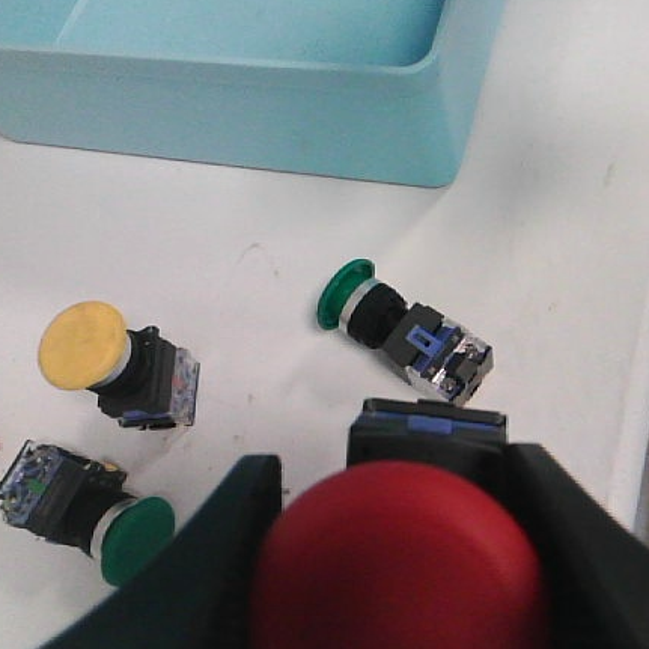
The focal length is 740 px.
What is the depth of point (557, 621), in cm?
8.3
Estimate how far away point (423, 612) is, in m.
0.079
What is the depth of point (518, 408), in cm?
32.7
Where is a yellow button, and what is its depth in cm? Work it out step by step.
Pixel: (83, 344)
Endpoints: (39, 345), (125, 345)
Size in pixels = 125 - 39 = 86 px
Physical size: about 3.6 cm
Depth = focal length * physical size / size in pixels = 740 * 3.6 / 86 = 31.0 cm
